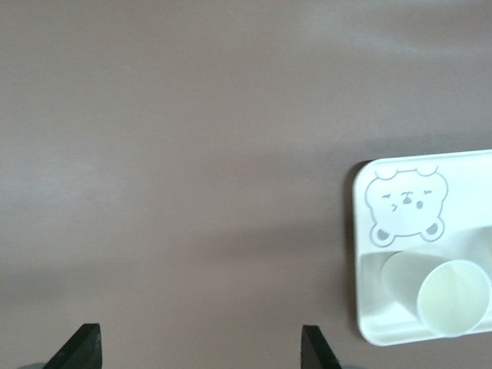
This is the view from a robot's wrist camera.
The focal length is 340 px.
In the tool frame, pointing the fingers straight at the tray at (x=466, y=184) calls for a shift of 29.6 cm right and 7.7 cm up.
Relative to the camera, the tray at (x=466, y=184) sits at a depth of 39.7 cm.
